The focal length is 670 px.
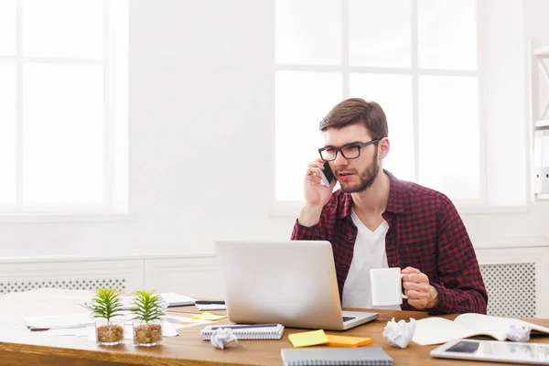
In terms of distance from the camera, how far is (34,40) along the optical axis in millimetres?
3547

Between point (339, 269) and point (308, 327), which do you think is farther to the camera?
point (339, 269)

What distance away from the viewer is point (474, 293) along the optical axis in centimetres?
211

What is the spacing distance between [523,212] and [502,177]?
10.1 inches

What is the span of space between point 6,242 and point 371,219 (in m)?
1.88

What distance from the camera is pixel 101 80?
3609 millimetres

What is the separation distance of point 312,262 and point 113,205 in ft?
7.09

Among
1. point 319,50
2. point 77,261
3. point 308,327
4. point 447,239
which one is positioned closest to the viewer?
point 308,327

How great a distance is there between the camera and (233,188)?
3.47 metres

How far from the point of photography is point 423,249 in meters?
2.28

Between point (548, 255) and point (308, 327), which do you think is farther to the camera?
point (548, 255)

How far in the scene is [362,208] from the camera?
2.44 m

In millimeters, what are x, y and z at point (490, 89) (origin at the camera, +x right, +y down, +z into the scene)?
(1287, -558, 3977)

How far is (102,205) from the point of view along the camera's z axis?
3566mm

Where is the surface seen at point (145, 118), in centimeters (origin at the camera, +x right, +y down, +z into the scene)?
(-65, -33, 337)

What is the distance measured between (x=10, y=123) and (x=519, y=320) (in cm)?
277

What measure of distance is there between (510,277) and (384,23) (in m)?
1.61

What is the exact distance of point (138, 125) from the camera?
3361mm

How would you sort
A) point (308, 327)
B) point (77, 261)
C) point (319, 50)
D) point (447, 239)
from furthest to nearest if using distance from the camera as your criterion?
point (319, 50) → point (77, 261) → point (447, 239) → point (308, 327)

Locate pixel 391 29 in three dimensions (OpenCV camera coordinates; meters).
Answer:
(0.68, -0.90, 3.91)

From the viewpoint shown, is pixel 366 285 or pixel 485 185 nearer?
pixel 366 285

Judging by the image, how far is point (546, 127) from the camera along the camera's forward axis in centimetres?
342

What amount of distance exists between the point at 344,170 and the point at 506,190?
1.95 meters
